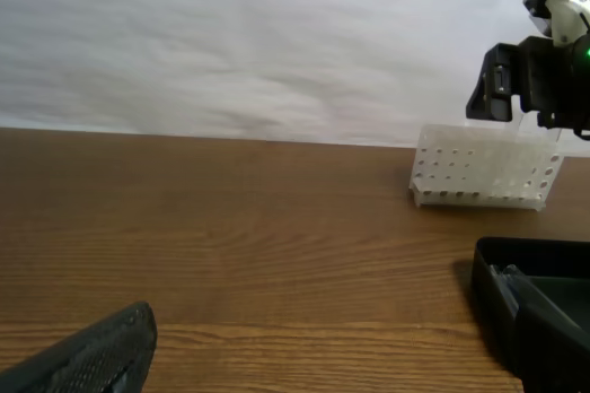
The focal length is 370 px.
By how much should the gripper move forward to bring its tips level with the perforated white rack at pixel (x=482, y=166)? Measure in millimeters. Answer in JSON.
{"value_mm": 372}
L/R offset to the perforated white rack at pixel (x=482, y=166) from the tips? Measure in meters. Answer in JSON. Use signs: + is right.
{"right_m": 0.170}
